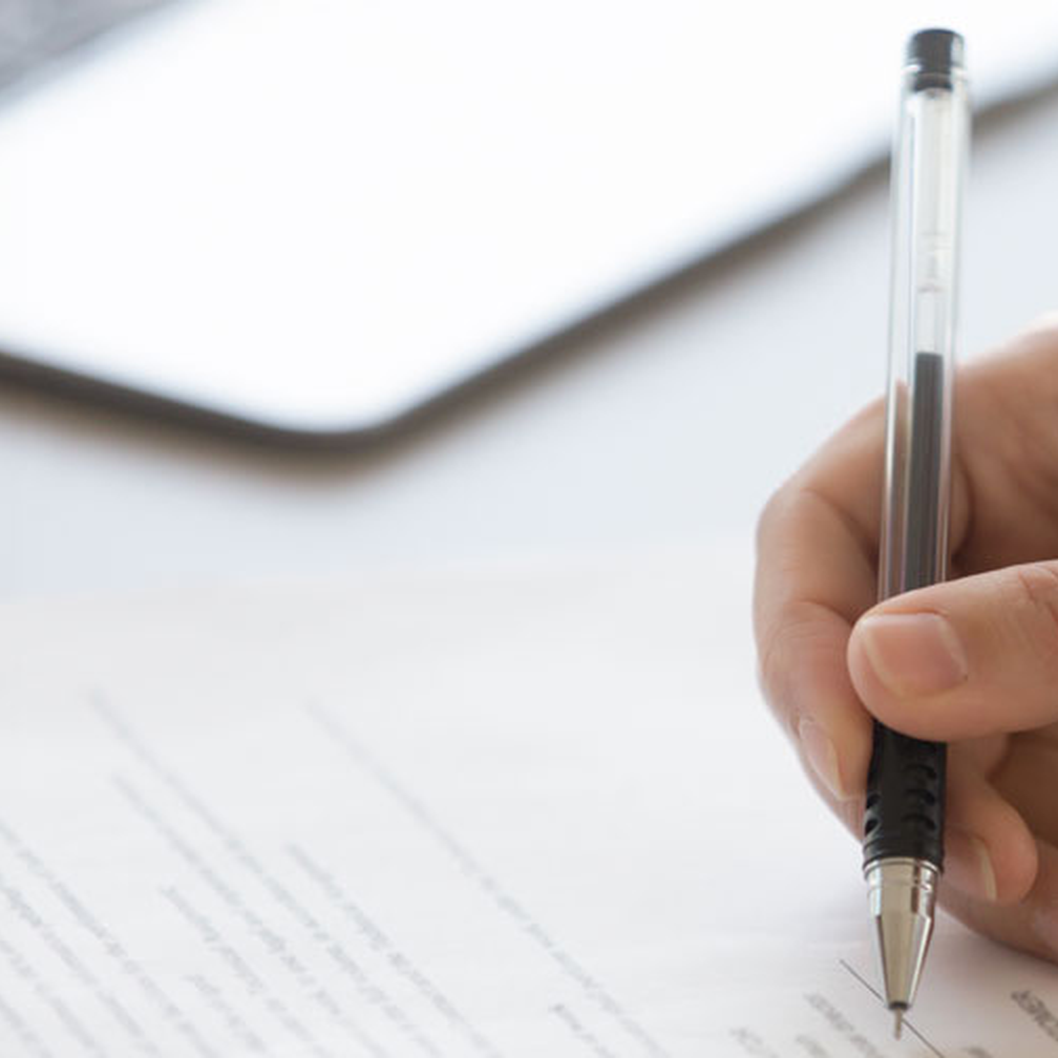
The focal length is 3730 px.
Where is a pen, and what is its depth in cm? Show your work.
Position in the image: (920, 494)
Edge pixels: (899, 1038), (935, 30)
Span in the image = √((935 − 899)² + (1038 − 30)²) = 1009 px
True span ≈ 14.2 cm
Distance = focal length × true span / span in the image = 3730 × 14.2 / 1009 = 52.5 cm
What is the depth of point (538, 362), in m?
0.654
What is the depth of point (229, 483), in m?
0.614
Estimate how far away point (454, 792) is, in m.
0.539
